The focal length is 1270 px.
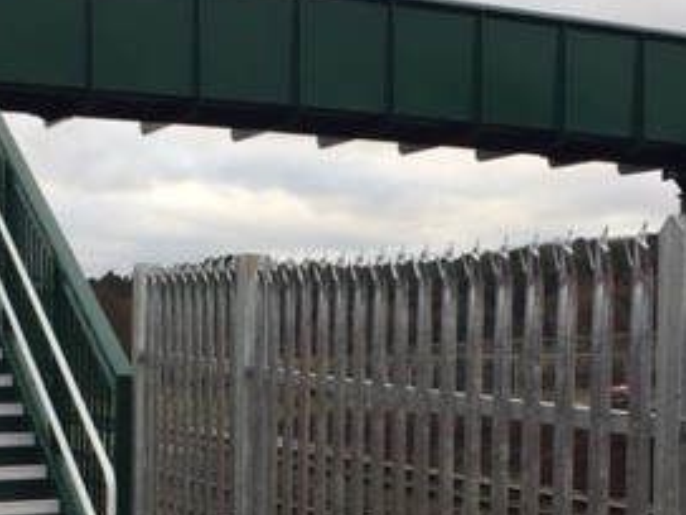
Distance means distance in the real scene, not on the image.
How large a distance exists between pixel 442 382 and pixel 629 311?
908 mm

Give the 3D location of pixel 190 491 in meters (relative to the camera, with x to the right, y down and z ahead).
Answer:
(-0.74, 1.13, 6.02)

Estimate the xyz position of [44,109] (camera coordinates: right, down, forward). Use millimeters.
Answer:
(-4259, -2089, 18120)

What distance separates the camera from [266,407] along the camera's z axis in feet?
16.9

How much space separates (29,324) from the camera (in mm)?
8662

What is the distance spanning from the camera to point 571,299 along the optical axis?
3.25 m

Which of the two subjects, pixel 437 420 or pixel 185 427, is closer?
pixel 437 420

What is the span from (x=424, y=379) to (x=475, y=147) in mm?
17416

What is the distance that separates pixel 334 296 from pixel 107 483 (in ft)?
7.78

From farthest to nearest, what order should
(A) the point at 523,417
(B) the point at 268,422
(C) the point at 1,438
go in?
1. (C) the point at 1,438
2. (B) the point at 268,422
3. (A) the point at 523,417

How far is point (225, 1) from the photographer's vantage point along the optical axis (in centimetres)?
1820

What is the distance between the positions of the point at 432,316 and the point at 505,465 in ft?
1.77

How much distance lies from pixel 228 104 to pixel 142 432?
38.7 ft

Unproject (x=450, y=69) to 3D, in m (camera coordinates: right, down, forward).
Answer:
(1.65, -2.88, 19.99)

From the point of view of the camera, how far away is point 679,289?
2.97 metres

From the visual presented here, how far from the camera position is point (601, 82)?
21.5m

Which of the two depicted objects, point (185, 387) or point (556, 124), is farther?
point (556, 124)

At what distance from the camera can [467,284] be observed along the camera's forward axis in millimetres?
3777

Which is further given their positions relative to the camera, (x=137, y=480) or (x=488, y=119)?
(x=488, y=119)

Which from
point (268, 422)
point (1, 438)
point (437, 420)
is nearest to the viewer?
point (437, 420)

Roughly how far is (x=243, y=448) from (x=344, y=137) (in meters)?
15.5

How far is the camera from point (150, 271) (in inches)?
265

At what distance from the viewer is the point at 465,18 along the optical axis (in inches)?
789
